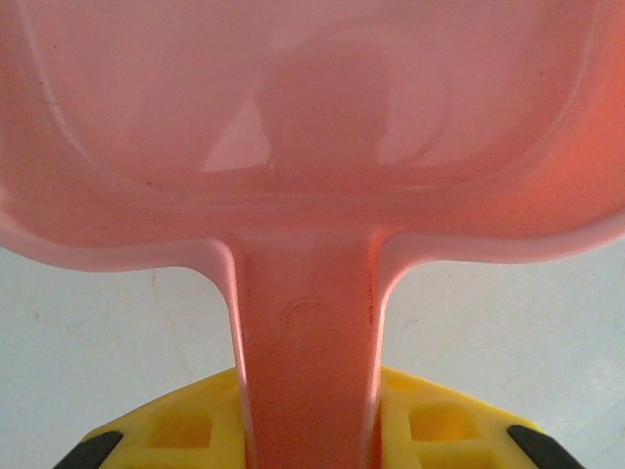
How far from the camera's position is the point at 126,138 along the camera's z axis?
89 mm

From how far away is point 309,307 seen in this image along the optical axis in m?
0.06

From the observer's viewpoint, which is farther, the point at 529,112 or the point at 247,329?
the point at 529,112

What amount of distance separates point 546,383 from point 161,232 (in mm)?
152

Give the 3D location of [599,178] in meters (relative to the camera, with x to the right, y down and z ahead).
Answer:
(0.048, -0.009, 0.066)

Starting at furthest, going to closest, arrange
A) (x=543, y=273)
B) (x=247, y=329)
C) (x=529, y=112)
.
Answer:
(x=543, y=273)
(x=529, y=112)
(x=247, y=329)

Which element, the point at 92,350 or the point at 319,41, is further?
the point at 92,350

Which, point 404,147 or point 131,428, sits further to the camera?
point 404,147

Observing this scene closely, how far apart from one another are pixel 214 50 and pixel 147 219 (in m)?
0.04

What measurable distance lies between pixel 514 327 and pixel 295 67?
0.11 metres

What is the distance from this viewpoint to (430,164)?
0.295 ft

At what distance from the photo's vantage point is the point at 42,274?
12.8cm

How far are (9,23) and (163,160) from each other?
0.04 m

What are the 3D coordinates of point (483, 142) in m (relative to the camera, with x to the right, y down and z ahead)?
(0.038, -0.020, 0.088)

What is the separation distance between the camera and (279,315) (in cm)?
6.4

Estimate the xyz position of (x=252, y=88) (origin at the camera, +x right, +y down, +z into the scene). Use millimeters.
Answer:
(-13, -32, 87)

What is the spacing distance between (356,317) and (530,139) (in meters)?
0.06

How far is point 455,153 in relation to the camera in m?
0.09

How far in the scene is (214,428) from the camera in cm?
6.7

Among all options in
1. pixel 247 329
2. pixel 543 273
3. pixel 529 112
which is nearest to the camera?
pixel 247 329

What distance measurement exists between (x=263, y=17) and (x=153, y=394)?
0.14 metres

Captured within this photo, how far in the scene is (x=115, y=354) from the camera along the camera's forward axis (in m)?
0.14

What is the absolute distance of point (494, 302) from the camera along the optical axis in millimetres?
134
